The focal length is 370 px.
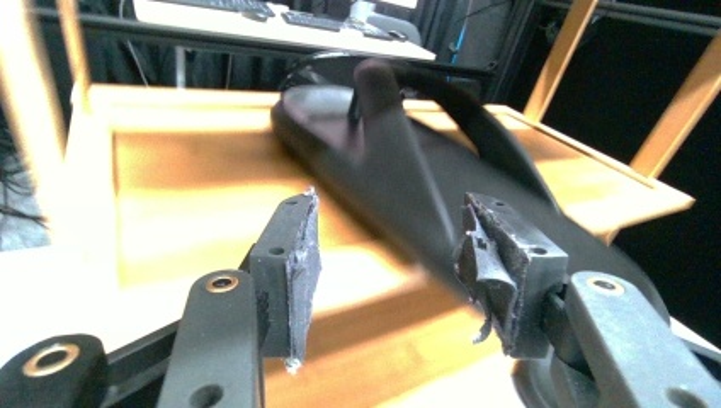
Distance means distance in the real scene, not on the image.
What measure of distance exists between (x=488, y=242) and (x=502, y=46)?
1.396m

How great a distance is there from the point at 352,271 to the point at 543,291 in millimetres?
95

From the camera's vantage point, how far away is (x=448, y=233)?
159mm

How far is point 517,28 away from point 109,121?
132.1 cm

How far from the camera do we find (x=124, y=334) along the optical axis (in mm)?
95

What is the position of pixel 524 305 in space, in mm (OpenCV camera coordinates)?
(34, 21, 77)

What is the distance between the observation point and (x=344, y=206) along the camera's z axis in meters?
0.204

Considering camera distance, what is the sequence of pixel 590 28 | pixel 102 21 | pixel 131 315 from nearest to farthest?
pixel 131 315
pixel 102 21
pixel 590 28

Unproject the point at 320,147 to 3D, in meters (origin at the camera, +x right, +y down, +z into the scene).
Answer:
(-0.024, -0.034, 0.218)

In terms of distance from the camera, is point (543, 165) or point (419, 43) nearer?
point (543, 165)

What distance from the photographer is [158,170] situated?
19.7 centimetres

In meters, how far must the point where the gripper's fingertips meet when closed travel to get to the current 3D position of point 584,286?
0.057

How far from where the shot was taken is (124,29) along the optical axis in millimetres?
898

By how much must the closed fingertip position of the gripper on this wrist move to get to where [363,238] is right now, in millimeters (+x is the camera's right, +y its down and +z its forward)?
(-8, 10, 68)

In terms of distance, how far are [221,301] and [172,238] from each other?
0.356 feet

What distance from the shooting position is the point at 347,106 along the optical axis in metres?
0.279

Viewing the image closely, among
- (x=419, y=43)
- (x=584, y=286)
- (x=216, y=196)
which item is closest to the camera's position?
(x=584, y=286)

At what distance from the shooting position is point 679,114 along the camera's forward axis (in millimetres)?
331

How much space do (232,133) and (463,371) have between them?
0.291 meters

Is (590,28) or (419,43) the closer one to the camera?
(590,28)

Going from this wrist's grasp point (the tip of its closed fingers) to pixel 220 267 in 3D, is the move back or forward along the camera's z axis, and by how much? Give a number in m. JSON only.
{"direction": "forward", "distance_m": 0.035}

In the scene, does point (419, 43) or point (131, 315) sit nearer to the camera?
point (131, 315)

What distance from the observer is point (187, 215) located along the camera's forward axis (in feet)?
0.565

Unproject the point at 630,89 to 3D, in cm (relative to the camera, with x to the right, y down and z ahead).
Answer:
(75.7, -32.3, 102.8)

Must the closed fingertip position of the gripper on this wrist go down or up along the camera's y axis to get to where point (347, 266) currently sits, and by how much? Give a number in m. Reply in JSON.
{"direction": "down", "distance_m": 0.020}

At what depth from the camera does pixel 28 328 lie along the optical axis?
296mm

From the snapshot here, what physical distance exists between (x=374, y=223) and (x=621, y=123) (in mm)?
1169
